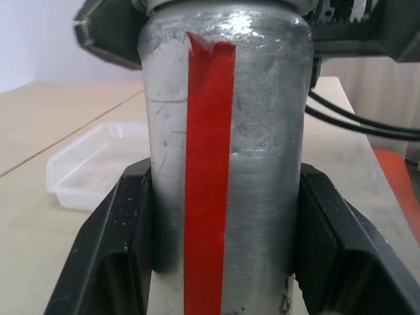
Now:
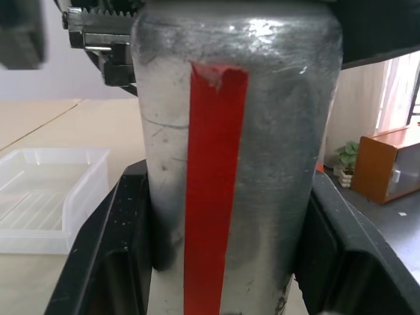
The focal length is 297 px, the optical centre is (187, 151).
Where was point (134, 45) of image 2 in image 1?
moved
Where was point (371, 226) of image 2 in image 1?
on the gripper
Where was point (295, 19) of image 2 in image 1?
moved
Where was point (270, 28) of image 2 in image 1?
moved
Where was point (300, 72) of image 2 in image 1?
moved
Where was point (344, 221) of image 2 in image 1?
on the gripper
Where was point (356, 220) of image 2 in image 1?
on the gripper
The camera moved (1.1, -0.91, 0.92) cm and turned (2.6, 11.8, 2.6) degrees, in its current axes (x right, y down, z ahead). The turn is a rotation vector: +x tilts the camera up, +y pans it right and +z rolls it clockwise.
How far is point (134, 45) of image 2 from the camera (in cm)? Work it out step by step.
Same point in image 1: it moved, so can't triangulate
Estimated depth: about 6.2 cm
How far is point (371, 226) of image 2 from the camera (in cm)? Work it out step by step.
Same point in image 1: it moves with the camera, so can't triangulate
Estimated depth: about 6.3 cm
